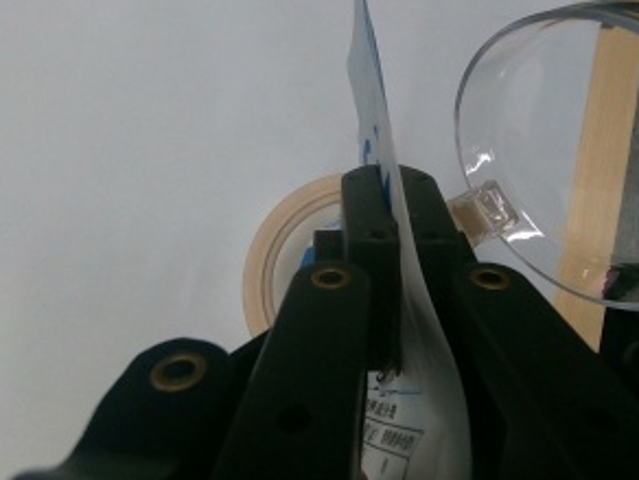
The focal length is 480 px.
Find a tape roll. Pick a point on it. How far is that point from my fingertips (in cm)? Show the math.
Where the fingertips would meet: at (373, 196), depth ≈ 10.8 cm
Tape roll: at (305, 213), depth ≈ 16.3 cm
Forward = object depth - fingertip depth = 16.3 - 10.8 = 5.5 cm
Right of the fingertips ≈ -2.1 cm
Down from the fingertips ≈ 0.3 cm
Straight-line distance = √(forward² + right² + down²) = √(5.5² + (-2.1)² + 0.3²) = 5.9 cm
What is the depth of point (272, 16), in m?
0.273
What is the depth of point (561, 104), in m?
0.296
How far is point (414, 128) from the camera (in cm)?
27.5
